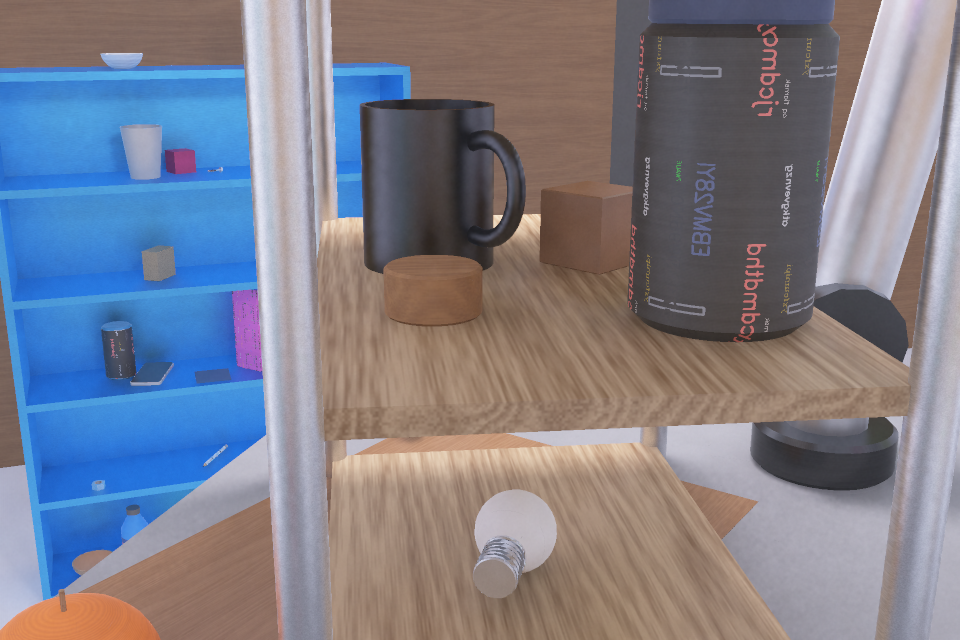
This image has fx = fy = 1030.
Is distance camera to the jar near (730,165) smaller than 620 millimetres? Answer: Yes.
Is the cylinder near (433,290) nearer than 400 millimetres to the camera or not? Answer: No.
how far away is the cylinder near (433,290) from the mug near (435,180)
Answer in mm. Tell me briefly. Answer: approx 100 millimetres
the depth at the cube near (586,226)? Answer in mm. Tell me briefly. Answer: Maybe 572 millimetres.
